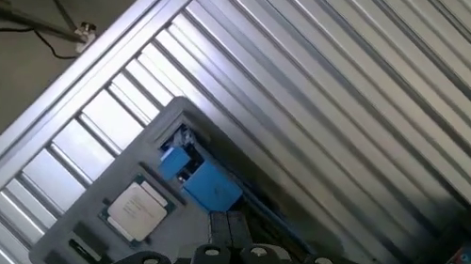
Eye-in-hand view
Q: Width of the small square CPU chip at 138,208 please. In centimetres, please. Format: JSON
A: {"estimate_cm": 5.0}
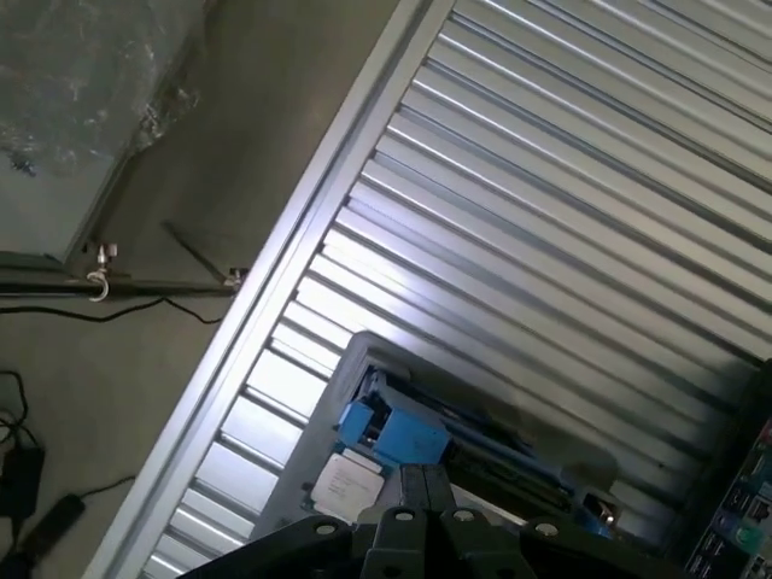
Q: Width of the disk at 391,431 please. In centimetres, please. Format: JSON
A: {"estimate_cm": 2.5}
